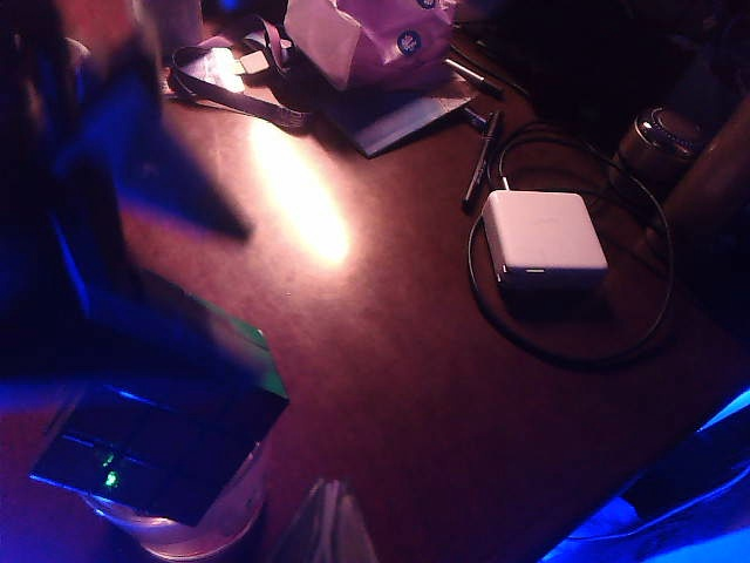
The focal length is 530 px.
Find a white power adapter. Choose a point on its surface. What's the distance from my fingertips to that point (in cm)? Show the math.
Where the fingertips would meet: pixel (331, 487), depth ~ 9.6 cm
White power adapter: pixel (543, 239), depth ~ 39.9 cm
Ahead = object depth - fingertip depth = 39.9 - 9.6 = 30.3 cm
Right of the fingertips ~ 13.0 cm
Down from the fingertips ~ -6.7 cm
Straight-line distance = sqrt(ahead**2 + right**2 + down**2) = sqrt(30.3**2 + 13.0**2 + (-6.7)**2) = 33.6 cm
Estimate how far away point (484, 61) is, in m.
0.586
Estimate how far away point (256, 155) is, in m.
0.447
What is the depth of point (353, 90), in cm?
49.9
